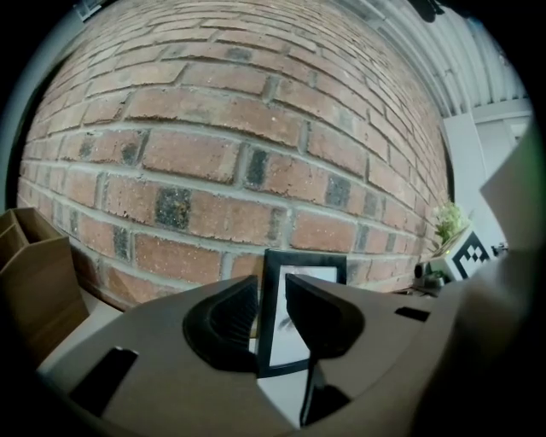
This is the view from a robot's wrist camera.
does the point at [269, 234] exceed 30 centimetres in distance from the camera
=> no
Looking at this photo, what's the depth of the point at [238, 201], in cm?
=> 13.0
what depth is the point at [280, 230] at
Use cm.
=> 14.4
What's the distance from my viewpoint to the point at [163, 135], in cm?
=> 10.2
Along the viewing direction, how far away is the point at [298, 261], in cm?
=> 14.5
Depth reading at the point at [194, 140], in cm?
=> 11.2
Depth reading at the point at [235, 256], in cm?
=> 13.4
